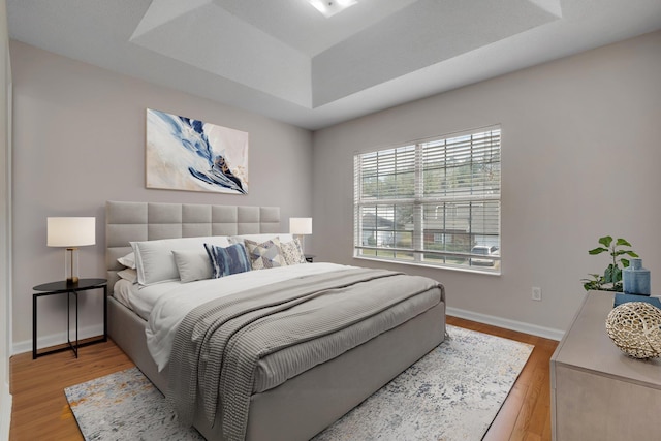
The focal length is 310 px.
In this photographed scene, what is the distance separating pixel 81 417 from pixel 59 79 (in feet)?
8.94

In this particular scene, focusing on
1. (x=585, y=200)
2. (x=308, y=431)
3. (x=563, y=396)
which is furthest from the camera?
(x=585, y=200)

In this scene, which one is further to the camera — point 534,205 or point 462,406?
point 534,205

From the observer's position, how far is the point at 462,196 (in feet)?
11.4

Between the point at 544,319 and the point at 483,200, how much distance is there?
1.27 m

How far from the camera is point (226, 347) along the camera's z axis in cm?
145

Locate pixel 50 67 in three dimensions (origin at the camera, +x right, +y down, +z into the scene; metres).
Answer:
(-2.42, -1.32, 2.68)

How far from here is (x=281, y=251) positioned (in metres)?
3.36

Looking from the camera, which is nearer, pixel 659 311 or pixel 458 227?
pixel 659 311

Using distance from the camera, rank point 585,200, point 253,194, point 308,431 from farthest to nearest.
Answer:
point 253,194 → point 585,200 → point 308,431

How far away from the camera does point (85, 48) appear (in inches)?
103

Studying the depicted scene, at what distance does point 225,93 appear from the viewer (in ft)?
11.5

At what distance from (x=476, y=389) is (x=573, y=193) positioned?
1.96m

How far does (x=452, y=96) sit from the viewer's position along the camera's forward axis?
346cm

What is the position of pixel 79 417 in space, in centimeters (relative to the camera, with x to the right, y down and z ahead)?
(-141, 111, 174)

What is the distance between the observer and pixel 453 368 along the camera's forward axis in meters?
2.31

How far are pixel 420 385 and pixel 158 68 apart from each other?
138 inches

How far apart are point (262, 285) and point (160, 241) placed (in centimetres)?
119

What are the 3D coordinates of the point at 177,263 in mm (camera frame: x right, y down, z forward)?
(-1316, 372, 2664)

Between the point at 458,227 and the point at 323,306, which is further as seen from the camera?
the point at 458,227

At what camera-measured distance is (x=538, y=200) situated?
296cm

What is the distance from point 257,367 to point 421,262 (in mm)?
2894

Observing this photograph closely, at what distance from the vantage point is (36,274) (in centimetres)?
265
